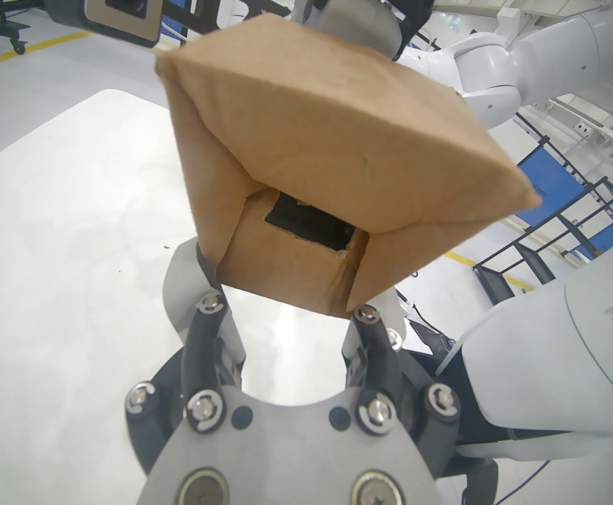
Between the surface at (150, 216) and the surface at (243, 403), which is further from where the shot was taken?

I'd go with the surface at (150, 216).

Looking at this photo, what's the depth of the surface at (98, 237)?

26.6cm.

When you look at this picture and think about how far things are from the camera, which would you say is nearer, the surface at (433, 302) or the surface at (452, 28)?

Looks like the surface at (433, 302).

